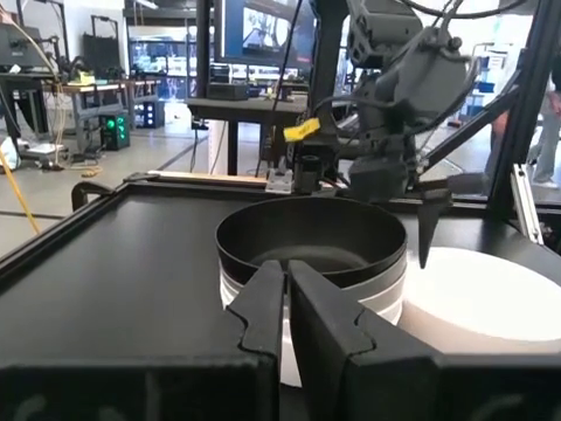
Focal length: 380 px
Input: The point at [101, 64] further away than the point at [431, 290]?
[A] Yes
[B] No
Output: A
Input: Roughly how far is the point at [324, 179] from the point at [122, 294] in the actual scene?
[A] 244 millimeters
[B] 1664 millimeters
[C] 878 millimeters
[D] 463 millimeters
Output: D
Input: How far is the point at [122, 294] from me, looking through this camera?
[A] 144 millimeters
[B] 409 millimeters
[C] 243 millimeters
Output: B
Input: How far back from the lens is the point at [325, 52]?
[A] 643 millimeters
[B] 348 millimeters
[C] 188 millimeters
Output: A
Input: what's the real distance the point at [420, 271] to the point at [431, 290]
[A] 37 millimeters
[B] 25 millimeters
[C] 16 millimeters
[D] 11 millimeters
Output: A
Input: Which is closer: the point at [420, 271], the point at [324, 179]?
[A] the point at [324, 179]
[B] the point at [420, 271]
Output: B
